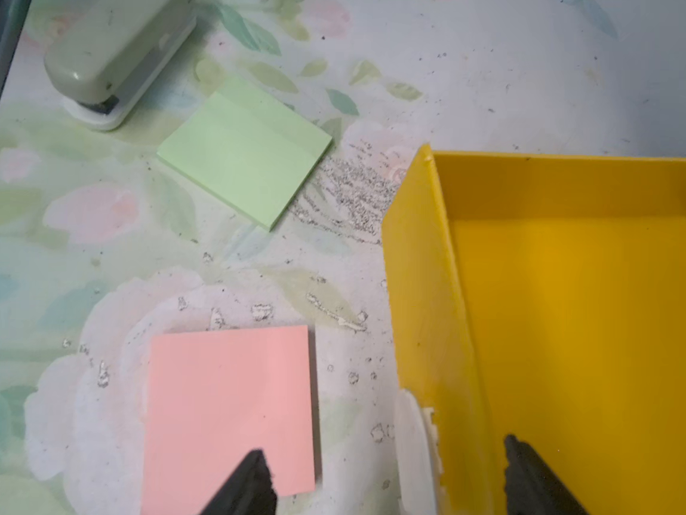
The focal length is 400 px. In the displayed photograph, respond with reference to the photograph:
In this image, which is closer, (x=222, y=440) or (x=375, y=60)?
(x=222, y=440)

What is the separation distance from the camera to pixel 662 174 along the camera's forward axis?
0.529 feet

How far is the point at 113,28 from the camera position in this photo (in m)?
0.223

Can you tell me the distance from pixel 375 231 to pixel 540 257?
11.4 cm

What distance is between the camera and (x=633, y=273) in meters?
0.185

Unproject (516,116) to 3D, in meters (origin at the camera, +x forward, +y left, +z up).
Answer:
(0.334, -0.153, 0.115)

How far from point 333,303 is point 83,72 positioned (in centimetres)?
17.5

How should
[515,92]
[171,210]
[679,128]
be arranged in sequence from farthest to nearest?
[679,128], [515,92], [171,210]

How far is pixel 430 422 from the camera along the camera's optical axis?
128 millimetres

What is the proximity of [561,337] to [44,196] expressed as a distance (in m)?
0.271

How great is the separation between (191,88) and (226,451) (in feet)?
0.680

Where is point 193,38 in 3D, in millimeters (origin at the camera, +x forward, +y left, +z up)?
(281, 103, 142)

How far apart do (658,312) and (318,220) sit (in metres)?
0.191

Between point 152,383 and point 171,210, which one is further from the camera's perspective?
point 171,210

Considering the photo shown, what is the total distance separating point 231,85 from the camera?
268 millimetres

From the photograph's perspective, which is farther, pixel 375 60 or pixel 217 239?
pixel 375 60

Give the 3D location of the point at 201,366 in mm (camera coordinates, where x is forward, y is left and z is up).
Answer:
(218, 72, -52)

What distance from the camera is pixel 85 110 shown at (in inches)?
9.43

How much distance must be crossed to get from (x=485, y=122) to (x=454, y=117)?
0.098 feet

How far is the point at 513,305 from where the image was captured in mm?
177

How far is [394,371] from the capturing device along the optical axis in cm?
24.6

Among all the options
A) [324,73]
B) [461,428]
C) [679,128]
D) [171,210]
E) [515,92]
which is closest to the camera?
[461,428]

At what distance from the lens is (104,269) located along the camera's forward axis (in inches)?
8.90
